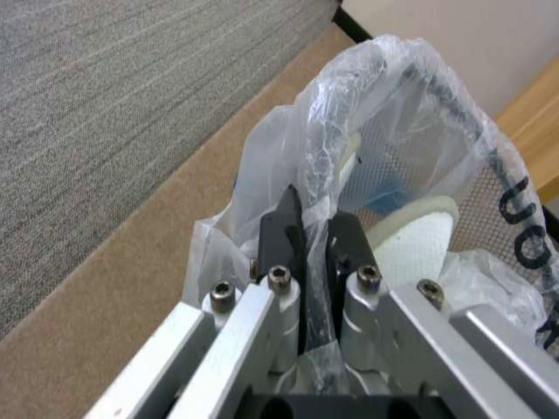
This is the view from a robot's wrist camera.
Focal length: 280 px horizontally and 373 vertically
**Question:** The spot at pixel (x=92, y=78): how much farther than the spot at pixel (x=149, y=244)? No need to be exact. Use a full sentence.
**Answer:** Subtracting the depth of the spot at pixel (x=149, y=244) from that of the spot at pixel (x=92, y=78) gives 93mm.

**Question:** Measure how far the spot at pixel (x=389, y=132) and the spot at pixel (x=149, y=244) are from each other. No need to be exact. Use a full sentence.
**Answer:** The real-world distance between the spot at pixel (x=389, y=132) and the spot at pixel (x=149, y=244) is approximately 417mm.

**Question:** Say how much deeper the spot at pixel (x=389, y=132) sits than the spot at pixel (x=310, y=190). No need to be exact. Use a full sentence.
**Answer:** Relative to the camera, the spot at pixel (x=389, y=132) is deeper than the spot at pixel (x=310, y=190) by 59mm.

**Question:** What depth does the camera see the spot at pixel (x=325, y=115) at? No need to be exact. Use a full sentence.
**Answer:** The spot at pixel (x=325, y=115) sits 120mm from the camera.

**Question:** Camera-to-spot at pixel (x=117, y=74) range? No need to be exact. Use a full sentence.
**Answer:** From the lens, the spot at pixel (x=117, y=74) is about 590mm away.

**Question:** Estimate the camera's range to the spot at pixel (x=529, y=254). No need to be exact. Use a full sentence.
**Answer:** From the viewpoint of this photo, the spot at pixel (x=529, y=254) is 188mm away.

